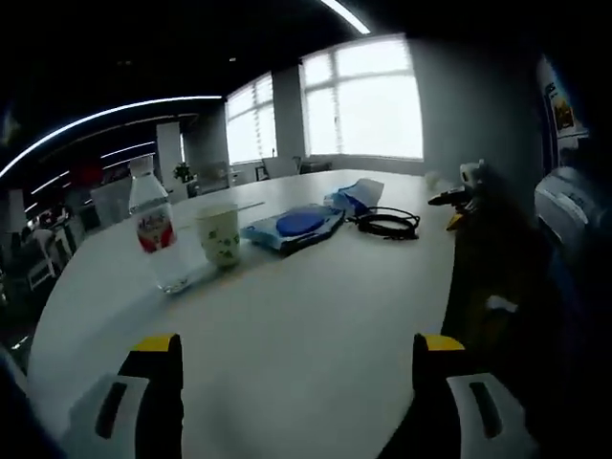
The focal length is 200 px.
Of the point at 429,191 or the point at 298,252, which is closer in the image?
the point at 298,252

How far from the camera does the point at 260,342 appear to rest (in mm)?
161

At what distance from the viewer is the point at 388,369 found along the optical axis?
0.124m

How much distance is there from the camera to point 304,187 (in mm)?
918

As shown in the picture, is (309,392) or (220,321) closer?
(309,392)

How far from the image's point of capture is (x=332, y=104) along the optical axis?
2.426 metres

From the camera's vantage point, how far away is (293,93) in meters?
2.734

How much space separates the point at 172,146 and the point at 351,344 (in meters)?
6.529

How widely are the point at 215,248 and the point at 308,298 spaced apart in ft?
0.473

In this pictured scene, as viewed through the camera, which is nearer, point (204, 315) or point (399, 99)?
point (204, 315)

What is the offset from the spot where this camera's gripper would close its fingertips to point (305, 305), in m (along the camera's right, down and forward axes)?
(0.006, 0.014, 0.081)

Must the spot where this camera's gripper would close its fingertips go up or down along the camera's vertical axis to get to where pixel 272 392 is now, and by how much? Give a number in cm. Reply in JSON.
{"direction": "down", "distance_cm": 5.6}

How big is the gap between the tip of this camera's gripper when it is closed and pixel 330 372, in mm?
53

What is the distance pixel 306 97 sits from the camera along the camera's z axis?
2.652 m

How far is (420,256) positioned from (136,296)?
43.3cm

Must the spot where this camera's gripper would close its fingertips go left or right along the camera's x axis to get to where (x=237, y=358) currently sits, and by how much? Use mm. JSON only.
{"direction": "left", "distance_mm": 51}

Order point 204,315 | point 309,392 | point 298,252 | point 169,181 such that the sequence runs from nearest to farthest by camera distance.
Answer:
point 309,392, point 204,315, point 298,252, point 169,181

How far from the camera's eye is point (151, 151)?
14.231ft

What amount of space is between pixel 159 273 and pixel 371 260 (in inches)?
11.40

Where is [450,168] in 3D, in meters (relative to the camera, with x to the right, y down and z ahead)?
(1.622, -0.814, 1.659)

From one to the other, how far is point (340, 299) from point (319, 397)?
0.373ft

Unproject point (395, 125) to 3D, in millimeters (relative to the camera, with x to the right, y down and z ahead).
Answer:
(1131, -1425, 1965)

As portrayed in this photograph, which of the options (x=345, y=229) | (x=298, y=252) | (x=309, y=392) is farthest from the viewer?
(x=345, y=229)

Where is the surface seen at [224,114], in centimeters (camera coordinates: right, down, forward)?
(-203.2, -337.1, 423.0)

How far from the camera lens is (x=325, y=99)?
2.463m

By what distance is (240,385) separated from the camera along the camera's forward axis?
0.120 m

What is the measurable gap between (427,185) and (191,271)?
1181 millimetres
